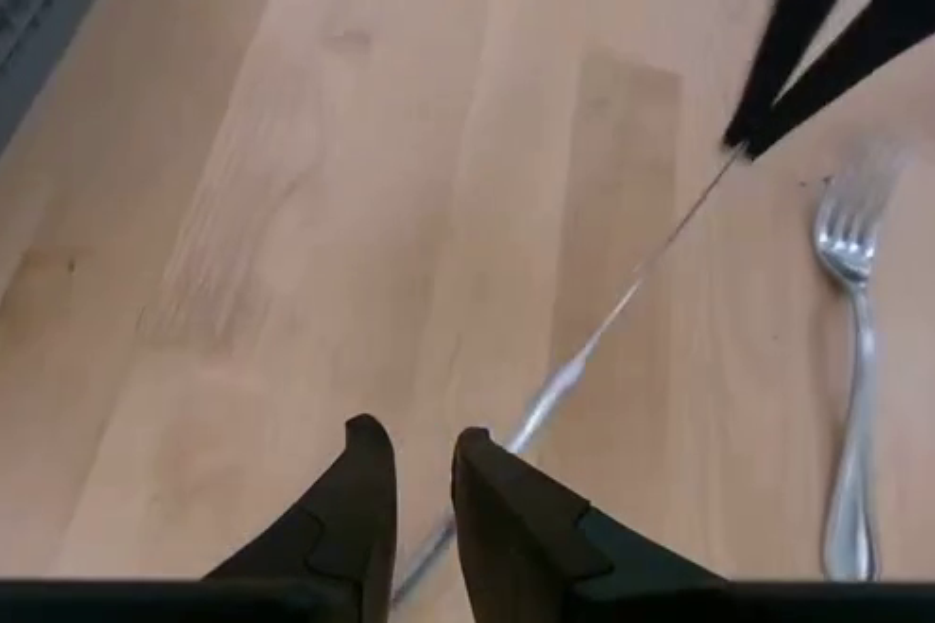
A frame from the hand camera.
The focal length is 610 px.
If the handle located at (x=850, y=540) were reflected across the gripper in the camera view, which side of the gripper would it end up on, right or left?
left

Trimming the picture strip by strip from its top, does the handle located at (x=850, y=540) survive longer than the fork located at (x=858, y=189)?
yes

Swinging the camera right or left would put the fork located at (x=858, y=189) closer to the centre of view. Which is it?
right

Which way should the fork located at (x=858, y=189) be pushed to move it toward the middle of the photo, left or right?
left

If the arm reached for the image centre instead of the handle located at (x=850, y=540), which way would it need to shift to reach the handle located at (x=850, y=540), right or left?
right

